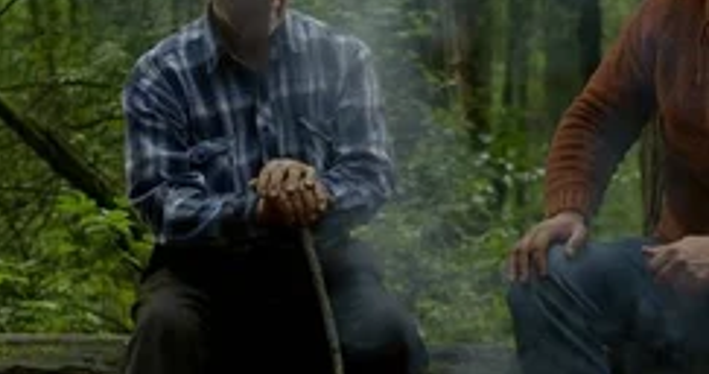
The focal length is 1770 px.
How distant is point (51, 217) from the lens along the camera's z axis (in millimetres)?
10325

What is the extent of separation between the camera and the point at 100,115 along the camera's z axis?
10.3m

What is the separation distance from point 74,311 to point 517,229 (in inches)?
192

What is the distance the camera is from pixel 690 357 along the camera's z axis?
508 centimetres

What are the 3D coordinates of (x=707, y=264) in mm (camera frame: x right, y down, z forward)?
(940, 207, 4766)

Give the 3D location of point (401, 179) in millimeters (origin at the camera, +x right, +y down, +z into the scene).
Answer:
(295, -46, 11287)

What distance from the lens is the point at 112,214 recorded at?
7642mm

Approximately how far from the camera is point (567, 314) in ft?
16.5

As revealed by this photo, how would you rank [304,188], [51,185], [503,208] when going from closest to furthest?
[304,188] → [51,185] → [503,208]

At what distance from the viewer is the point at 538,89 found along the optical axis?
94.9 ft

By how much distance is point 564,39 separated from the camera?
20.8 meters

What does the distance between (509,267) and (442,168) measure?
6.30 meters

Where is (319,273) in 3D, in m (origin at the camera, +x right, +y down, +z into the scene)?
(-0.10, 0.24, 5.02)

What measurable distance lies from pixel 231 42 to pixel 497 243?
5799mm

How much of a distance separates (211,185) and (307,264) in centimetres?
40

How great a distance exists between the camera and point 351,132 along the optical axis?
539 cm

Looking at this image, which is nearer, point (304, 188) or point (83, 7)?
point (304, 188)

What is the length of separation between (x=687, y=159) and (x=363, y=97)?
981 mm

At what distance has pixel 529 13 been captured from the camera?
22.8 metres

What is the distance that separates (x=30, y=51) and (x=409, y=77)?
261cm

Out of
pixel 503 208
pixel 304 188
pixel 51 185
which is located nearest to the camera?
pixel 304 188

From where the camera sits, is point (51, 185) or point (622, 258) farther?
point (51, 185)

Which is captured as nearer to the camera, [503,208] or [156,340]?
[156,340]
